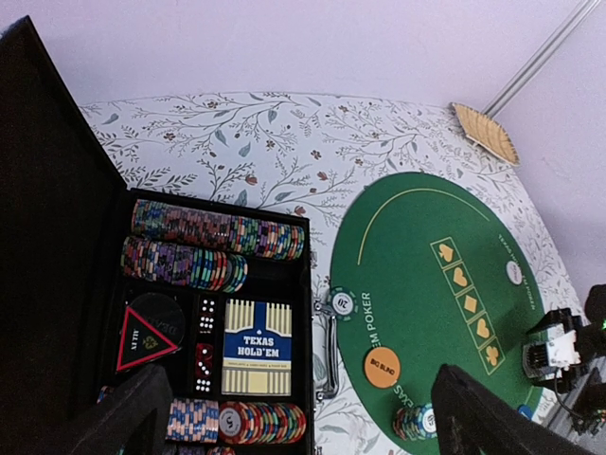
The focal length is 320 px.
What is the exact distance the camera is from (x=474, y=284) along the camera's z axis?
461 mm

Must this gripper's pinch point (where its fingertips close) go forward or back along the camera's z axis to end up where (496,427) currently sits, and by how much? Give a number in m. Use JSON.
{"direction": "back", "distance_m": 0.038}

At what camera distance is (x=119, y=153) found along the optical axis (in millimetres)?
358

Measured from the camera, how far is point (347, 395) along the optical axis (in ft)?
1.037

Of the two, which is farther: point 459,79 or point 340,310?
point 459,79

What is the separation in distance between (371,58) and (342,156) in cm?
20.1

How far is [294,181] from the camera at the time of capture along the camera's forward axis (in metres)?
0.432

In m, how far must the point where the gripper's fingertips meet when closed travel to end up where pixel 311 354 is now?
0.215

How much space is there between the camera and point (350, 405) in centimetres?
31.1

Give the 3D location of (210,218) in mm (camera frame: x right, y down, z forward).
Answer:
(-89, -5, 313)

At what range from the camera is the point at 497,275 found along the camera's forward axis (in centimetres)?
49.4

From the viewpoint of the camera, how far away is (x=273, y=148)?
17.65 inches

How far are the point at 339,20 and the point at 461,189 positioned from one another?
38.2cm

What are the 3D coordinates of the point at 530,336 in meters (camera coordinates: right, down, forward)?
(0.395, 0.194, 0.433)

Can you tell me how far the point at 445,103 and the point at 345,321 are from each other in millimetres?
628

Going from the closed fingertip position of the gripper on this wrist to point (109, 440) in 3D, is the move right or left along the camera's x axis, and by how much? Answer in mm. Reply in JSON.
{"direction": "left", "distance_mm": 47}

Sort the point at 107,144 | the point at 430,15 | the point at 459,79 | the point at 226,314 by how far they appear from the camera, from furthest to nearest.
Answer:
1. the point at 459,79
2. the point at 430,15
3. the point at 107,144
4. the point at 226,314

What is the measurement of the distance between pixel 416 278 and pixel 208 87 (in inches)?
16.33

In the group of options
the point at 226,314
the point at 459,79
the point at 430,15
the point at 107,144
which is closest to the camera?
the point at 226,314

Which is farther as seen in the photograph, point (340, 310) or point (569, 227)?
point (569, 227)

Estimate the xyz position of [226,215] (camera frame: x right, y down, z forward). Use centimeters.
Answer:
(-7.5, -0.8, 32.2)

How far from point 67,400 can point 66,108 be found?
0.235 metres

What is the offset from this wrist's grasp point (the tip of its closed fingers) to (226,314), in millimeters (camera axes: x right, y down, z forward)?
(-69, 33, 195)

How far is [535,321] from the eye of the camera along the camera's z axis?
0.481 m

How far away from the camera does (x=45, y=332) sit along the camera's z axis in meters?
0.179

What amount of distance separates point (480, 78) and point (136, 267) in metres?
0.815

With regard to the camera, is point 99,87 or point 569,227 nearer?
point 99,87
